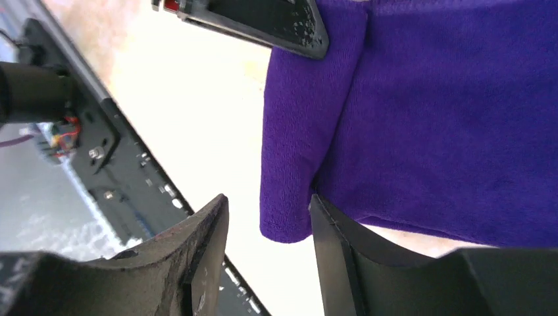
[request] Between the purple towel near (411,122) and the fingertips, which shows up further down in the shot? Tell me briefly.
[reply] In the shot, the fingertips appear further down.
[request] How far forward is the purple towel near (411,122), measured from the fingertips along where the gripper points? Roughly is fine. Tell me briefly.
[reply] It's 5 cm.
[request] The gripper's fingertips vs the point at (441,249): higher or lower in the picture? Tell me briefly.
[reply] The gripper's fingertips are higher in the picture.
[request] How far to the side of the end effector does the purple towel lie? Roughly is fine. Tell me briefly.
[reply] Best guess: 9 cm right.
